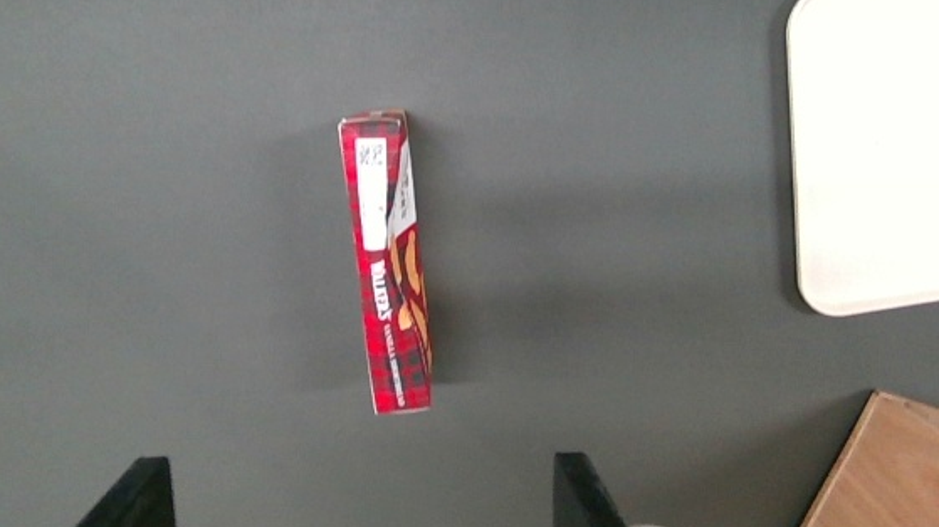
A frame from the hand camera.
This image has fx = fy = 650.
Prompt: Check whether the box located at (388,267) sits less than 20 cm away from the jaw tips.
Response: No

